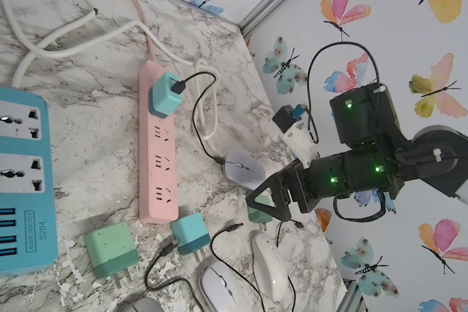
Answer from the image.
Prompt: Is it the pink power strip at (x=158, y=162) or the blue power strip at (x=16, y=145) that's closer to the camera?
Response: the blue power strip

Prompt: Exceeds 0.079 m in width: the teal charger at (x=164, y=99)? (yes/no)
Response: no

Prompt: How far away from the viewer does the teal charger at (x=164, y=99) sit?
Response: roughly 0.362 m

